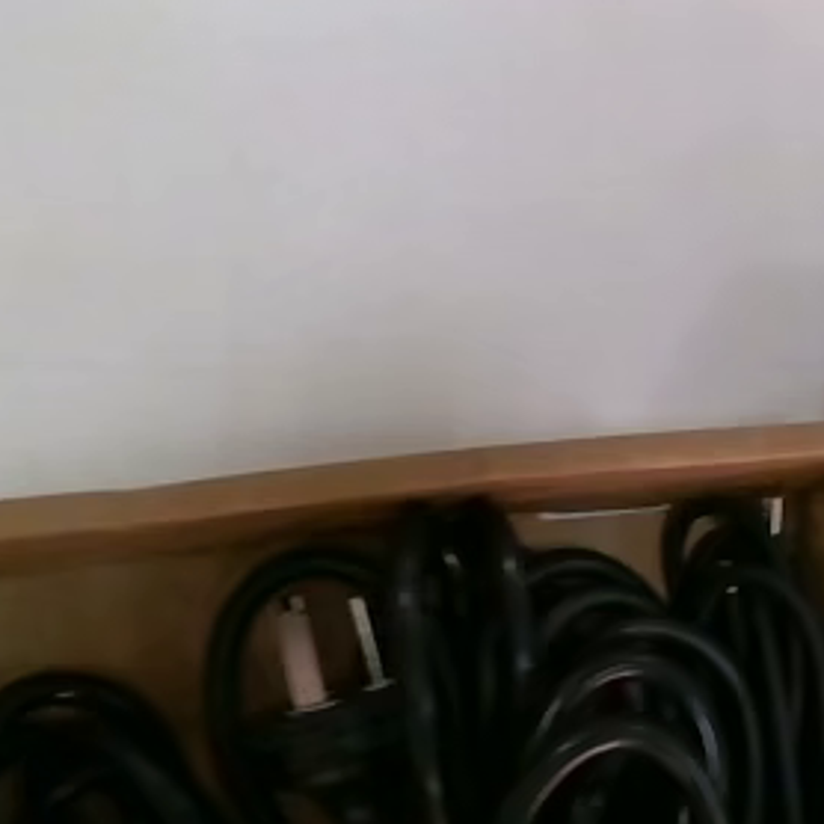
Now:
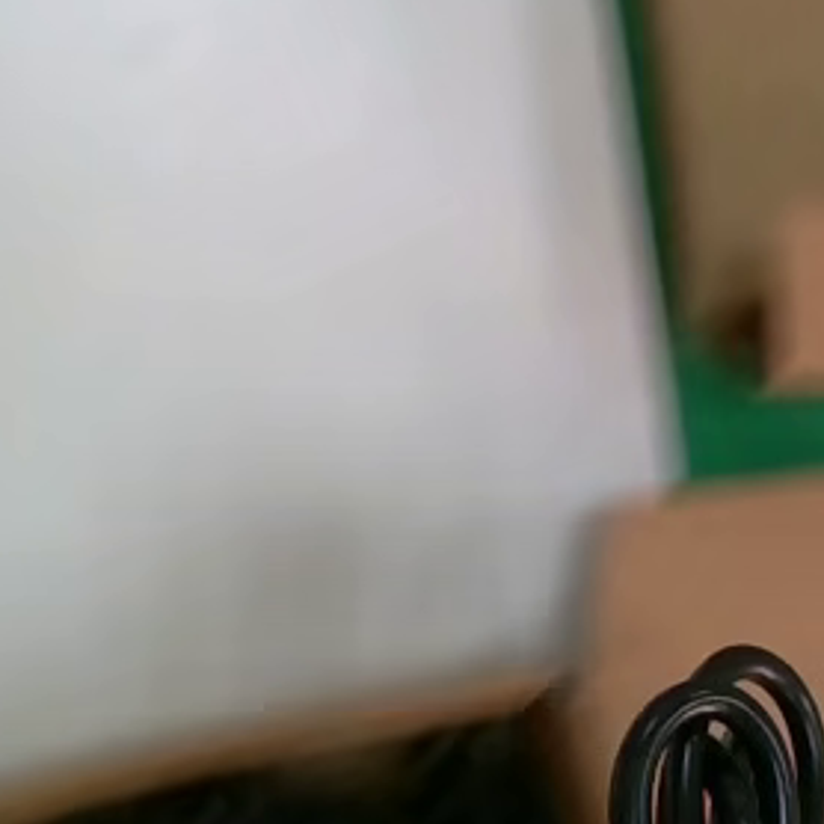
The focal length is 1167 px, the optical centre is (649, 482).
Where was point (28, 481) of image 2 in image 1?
[269, 164]
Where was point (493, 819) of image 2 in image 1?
[777, 604]
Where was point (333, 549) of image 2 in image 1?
[598, 288]
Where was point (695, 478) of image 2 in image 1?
out of view
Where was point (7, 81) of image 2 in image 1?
out of view
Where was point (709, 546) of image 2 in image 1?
out of view
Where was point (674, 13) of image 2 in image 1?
out of view
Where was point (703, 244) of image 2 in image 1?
out of view
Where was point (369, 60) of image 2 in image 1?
out of view
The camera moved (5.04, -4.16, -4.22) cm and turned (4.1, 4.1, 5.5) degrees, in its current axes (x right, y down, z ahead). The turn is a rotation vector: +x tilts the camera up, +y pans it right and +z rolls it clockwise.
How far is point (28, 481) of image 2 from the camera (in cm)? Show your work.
Same point in image 1: (269, 164)
Lens distortion: small
With the camera's turn undone = (269, 164) rotated by (-4.1, -4.1, -5.5) degrees = (156, 287)
Shift in y = 287 - 481 = -194 px
Pixels from centre = 287 - 482 = -195 px
Depth = (focal length × move down - pixels from centre × move ahead) / shift = (1167 × (-4.16) - (-195) × (-4.22)) / (-194) = (-4854.72 - 822.9) / (-194) = -5677.62 / (-194) = 29.3 cm
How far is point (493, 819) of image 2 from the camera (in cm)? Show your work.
Same point in image 1: (777, 604)
Lens distortion: small
With the camera's turn undone = (777, 604) rotated by (-4.1, -4.1, -5.5) degrees = (709, 679)
Shift in x = 709 - 493 = 216 px
Pixels from centre = 709 - 649 = 60 px
Depth = (focal length × move right - pixels from centre × move ahead) / shift = (1167 × 5.04 - 60 × (-4.22)) / 216 = (5881.68 - (-253.2)) / 216 = 6134.88 / 216 = 28.4 cm
